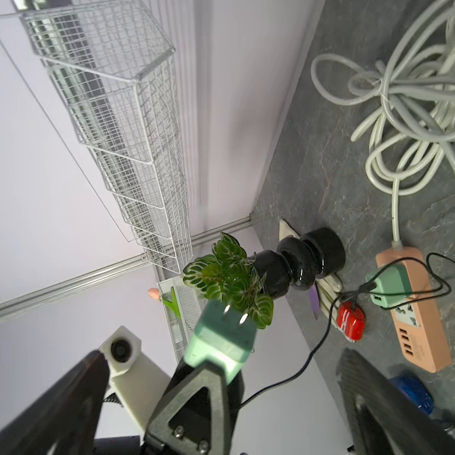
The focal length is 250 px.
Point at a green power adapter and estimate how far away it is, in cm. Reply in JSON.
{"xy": [391, 281], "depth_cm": 33.2}
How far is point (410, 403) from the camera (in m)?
0.07
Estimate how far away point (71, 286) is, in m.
0.85
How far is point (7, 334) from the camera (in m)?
0.80
